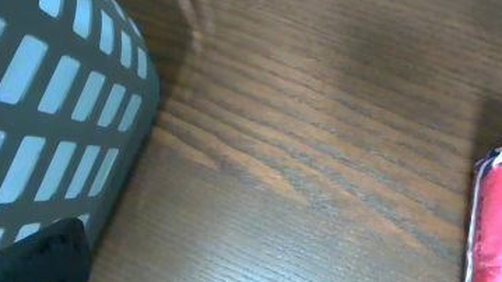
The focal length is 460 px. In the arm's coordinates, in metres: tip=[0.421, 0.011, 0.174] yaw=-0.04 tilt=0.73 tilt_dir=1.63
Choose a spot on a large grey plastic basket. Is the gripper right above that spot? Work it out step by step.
Large grey plastic basket: at (9, 77)
Where the gripper would land: (331, 222)
Offset right in the picture ≈ -0.103 m
Offset up in the picture ≈ 0.049 m
Picture right, in the arm's axes = (cos(yaw), sin(yaw)) = (cos(-0.04), sin(-0.04)) = (0.999, -0.040)
Picture up, in the arm's axes = (-sin(yaw), cos(yaw)) = (0.040, 0.999)
Move = offset right * picture right + offset up * picture up = -0.103 * (0.999, -0.040) + 0.049 * (0.040, 0.999) = (-0.101, 0.053) m
New position = tip + move = (0.421, 0.011) + (-0.101, 0.053) = (0.320, 0.064) m
Length of the move = sqrt((-0.101)^2 + 0.053^2) = 0.114 m
Lined up (within 0.02 m)? 0.114 >= 0.02, so no
